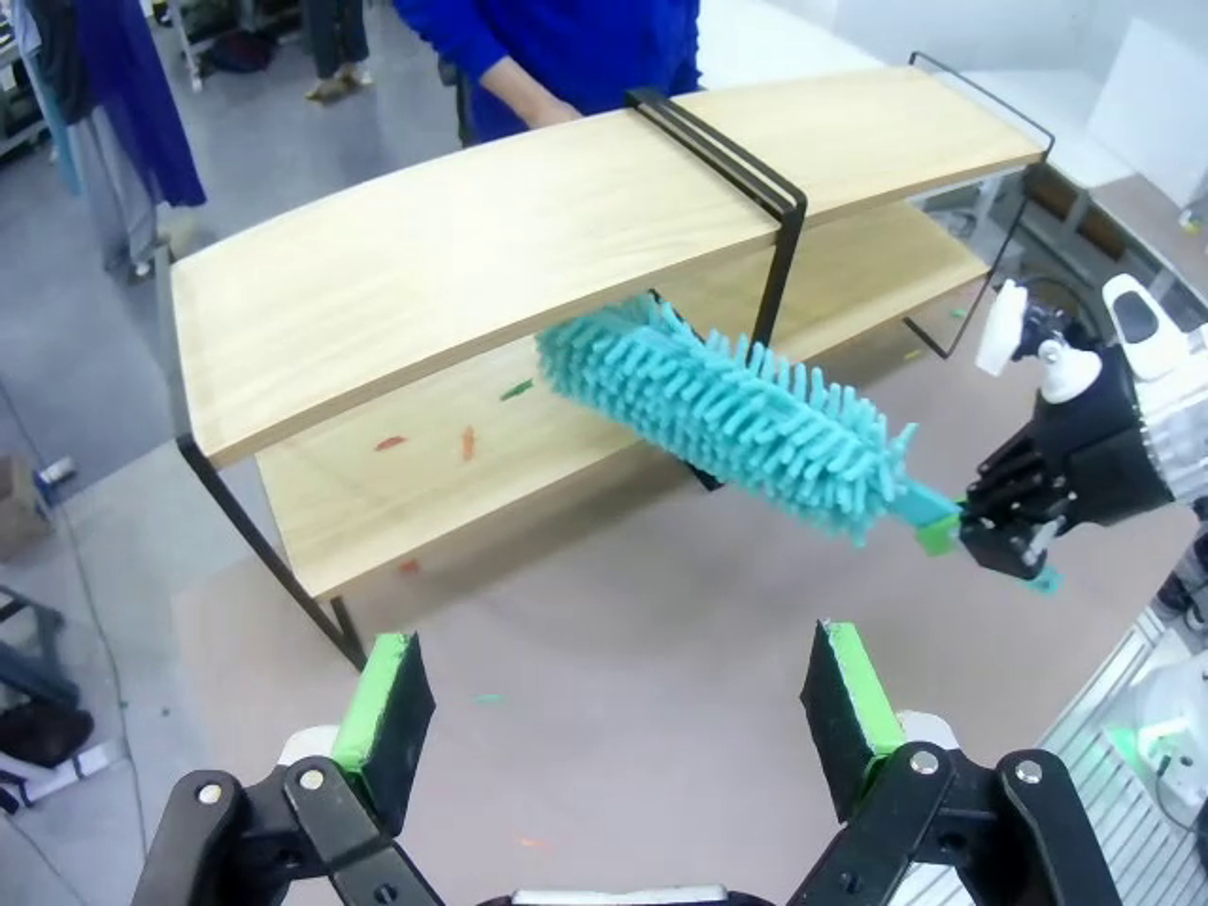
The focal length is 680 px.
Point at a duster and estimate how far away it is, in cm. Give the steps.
Location: (729, 408)
Edges: (727, 482), (783, 358)
Size in pixels = √((783 - 727)² + (482 - 358)²) = 136 px
Real size ≈ 9.3 cm
Depth = focal length · real size / size in pixels = 680 · 9.3 / 136 = 46.5 cm
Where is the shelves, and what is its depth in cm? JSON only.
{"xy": [470, 248], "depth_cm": 42.2}
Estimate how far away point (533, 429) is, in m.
0.57
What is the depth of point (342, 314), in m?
0.39
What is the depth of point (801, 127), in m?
0.53
